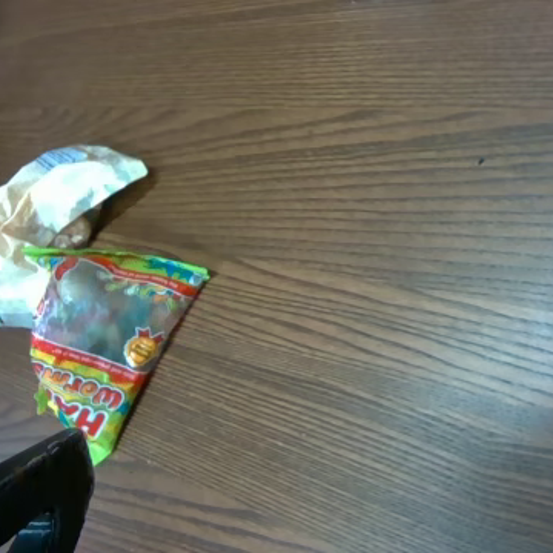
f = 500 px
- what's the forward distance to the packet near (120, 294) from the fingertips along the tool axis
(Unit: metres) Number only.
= 0.252
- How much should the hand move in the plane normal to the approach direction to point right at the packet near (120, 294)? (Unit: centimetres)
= left by 15.4, down by 9.4
